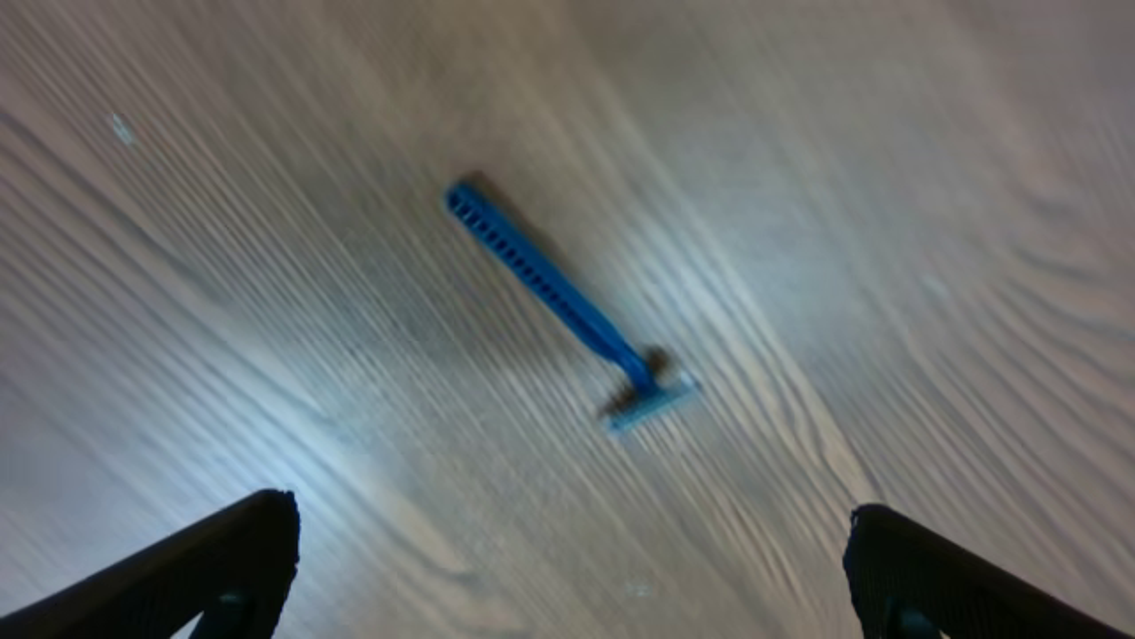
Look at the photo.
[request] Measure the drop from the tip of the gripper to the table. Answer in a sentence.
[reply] The tips are 5.1in up.
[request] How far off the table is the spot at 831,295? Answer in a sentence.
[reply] Its height is 0.0in.
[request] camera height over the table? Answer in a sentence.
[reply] It's 8.5in up.
